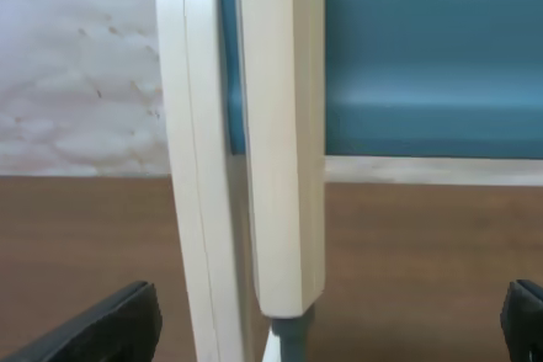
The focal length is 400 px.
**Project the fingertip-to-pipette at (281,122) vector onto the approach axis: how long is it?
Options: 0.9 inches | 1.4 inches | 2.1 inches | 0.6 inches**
1.4 inches

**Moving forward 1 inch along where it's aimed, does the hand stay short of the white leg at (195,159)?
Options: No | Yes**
Yes

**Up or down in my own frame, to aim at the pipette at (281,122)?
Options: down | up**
up

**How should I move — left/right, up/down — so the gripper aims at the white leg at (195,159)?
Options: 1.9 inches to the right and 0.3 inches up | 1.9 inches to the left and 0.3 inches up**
1.9 inches to the left and 0.3 inches up

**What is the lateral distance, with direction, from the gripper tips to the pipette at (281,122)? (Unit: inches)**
0.6 inches to the left.

